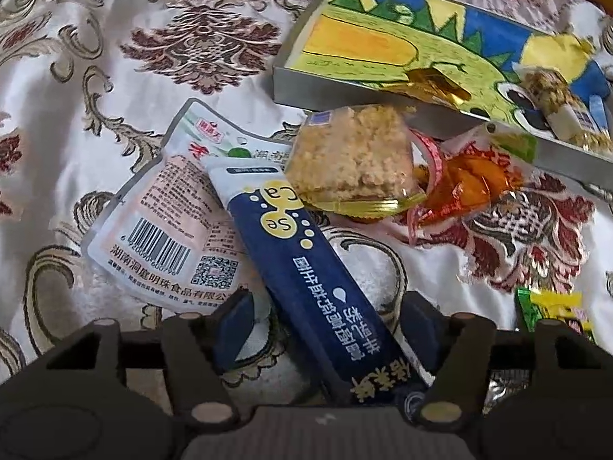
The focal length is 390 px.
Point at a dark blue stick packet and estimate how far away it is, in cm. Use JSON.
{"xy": [360, 363], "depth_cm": 12.9}
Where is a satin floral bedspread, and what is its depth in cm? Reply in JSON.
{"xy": [59, 37], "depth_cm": 22.7}
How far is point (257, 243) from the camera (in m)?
0.162
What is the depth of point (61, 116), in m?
0.204
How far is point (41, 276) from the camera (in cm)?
13.4
